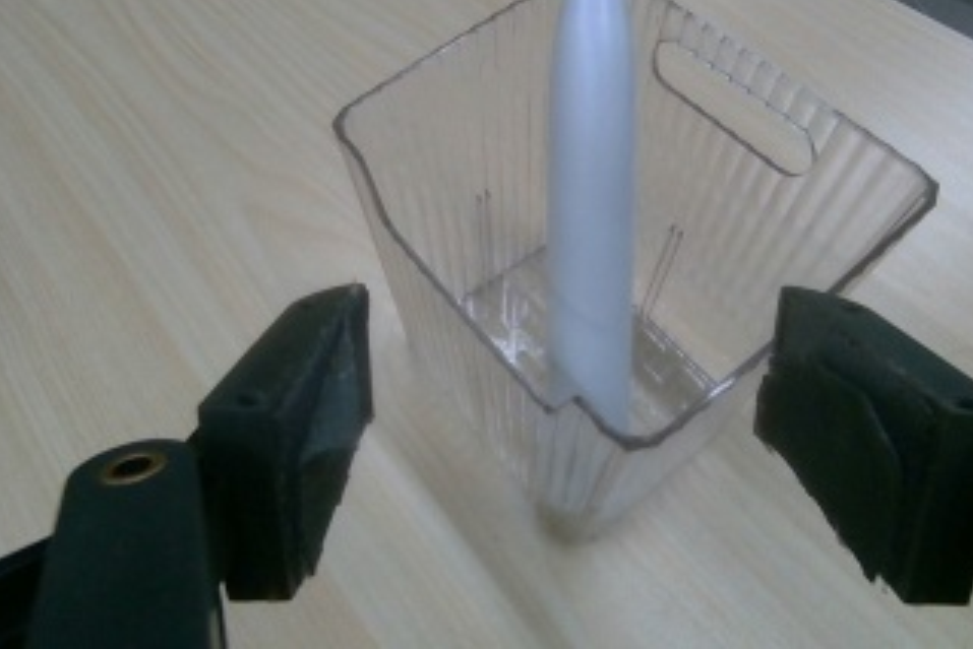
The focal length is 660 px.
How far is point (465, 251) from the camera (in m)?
0.234
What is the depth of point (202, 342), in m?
0.245
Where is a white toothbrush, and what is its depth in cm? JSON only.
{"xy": [590, 205], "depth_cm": 17.3}
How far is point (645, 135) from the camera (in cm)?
20.3
